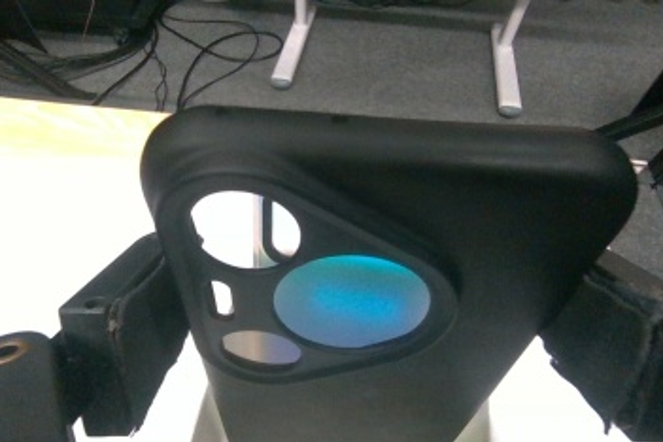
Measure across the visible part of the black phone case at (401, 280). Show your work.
Physical size ≈ 7.2 cm
Endpoints: (176, 280), (578, 280)
Size in pixels = 578 - 176 = 402 px
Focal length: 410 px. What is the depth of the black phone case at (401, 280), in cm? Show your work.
Depth = focal length * physical size / size in pixels = 410 * 7.2 / 402 = 7.3 cm
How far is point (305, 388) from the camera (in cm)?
9.2
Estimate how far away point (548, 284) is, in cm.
7.2
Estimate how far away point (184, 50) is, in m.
1.503
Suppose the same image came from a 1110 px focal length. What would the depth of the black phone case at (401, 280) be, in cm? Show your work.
Depth = focal length * physical size / size in pixels = 1110 * 7.2 / 402 = 19.9 cm
